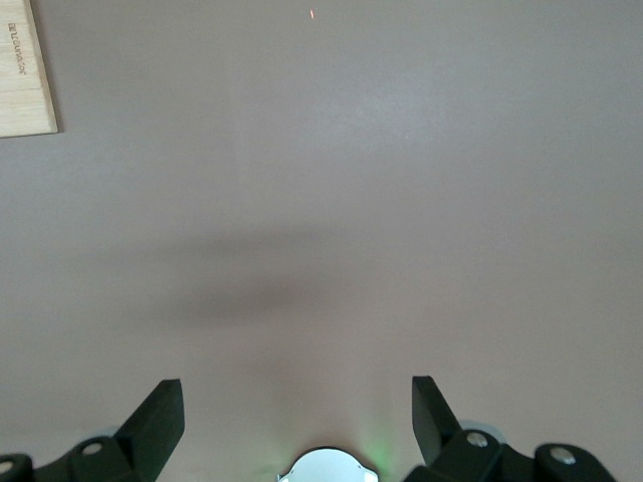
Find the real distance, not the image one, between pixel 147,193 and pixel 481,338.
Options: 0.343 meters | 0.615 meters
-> 0.615 meters
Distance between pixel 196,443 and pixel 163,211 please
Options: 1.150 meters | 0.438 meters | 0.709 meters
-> 0.438 meters
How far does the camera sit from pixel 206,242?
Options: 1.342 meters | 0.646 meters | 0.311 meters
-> 0.646 meters
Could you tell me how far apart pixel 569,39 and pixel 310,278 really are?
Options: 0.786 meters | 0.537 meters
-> 0.537 meters
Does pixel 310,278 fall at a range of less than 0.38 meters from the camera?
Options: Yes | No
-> No
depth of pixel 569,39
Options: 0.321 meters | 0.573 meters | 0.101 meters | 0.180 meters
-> 0.573 meters
